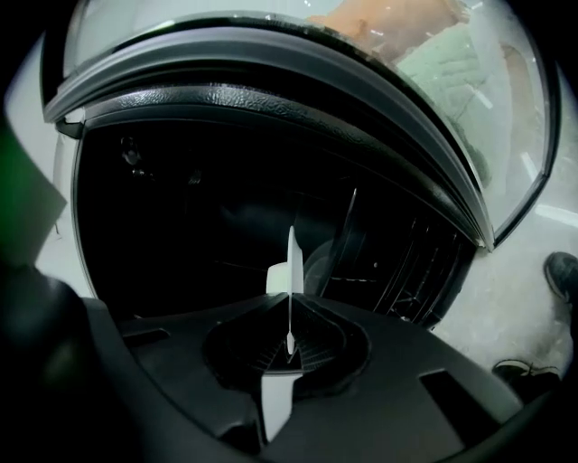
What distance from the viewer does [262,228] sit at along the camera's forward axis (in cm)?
34.9

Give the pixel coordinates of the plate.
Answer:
(291, 258)
